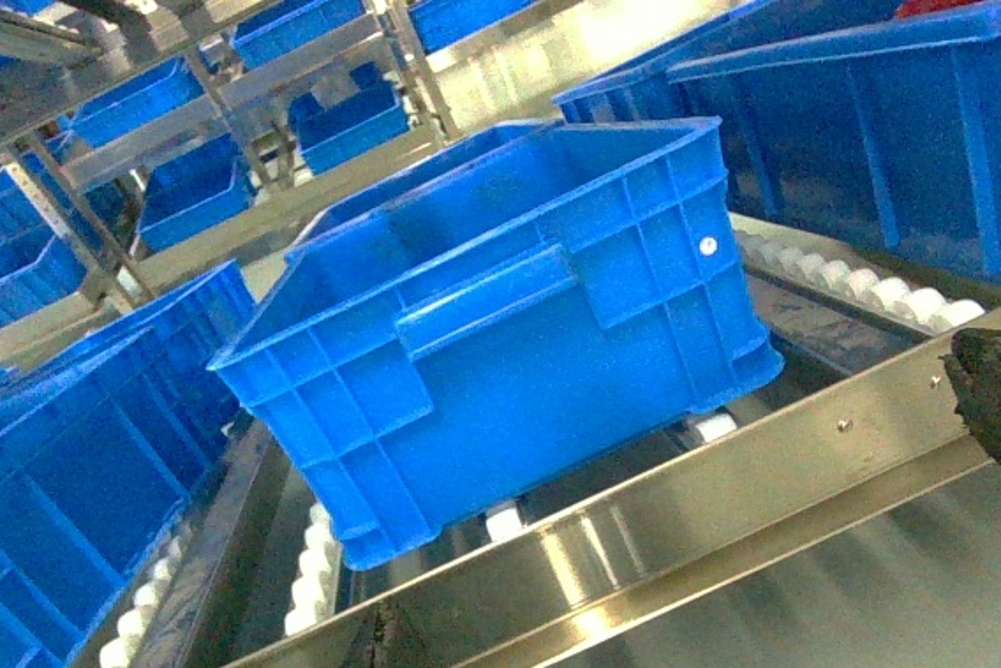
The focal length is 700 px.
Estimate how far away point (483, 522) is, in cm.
48.0
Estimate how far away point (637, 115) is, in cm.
85.0
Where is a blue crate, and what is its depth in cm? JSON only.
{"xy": [526, 312], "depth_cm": 40.9}
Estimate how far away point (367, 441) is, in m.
0.436
